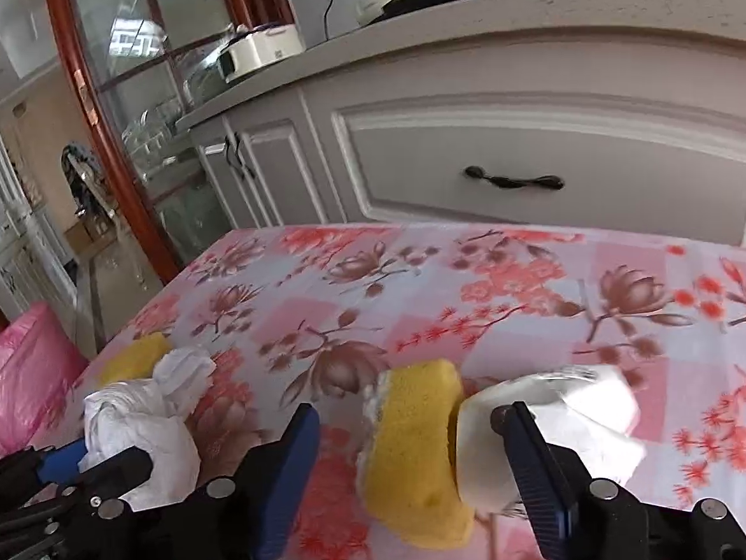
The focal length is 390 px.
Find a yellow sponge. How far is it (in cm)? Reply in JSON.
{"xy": [405, 478], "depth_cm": 11.5}
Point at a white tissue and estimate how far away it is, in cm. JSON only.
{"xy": [585, 411], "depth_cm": 12.4}
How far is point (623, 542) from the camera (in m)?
0.058
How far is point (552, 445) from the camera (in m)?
0.093
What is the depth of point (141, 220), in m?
1.110
